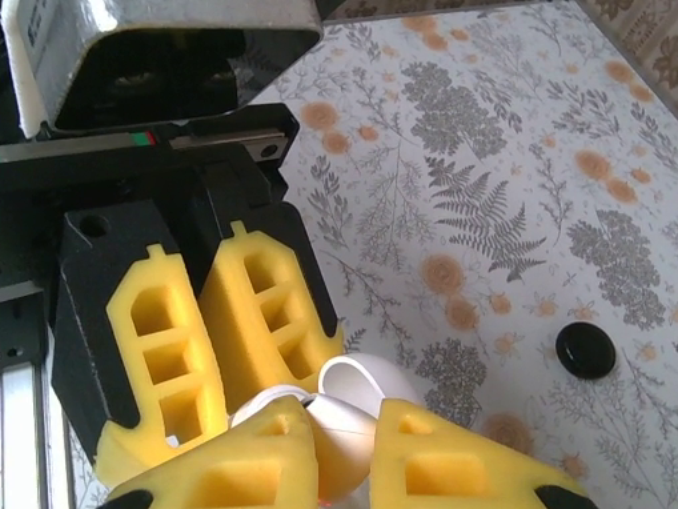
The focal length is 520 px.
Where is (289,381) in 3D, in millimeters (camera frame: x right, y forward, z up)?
(-12, 128, -31)

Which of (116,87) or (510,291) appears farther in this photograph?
(510,291)

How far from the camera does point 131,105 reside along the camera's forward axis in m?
0.096

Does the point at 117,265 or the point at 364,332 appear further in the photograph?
the point at 364,332

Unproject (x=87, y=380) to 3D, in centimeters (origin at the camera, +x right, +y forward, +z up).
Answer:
(-5.3, 11.0, -2.7)

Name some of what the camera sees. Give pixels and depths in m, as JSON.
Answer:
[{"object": "flat black disc", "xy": [585, 348], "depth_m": 0.438}, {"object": "floral table", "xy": [505, 180], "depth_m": 0.542}]

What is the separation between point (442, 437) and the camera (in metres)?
0.077

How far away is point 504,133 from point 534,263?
164mm

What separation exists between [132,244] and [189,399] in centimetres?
3.7

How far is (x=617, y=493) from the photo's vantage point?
40.1 cm

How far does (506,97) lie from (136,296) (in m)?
0.584

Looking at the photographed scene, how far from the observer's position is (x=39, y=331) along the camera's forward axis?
398 mm

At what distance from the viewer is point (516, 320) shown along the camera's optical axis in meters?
0.463

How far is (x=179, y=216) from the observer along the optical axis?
0.143 metres

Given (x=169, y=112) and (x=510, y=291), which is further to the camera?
(x=510, y=291)

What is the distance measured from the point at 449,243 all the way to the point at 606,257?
159 millimetres

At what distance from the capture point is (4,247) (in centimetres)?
11.8

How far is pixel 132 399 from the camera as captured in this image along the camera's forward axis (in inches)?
4.21
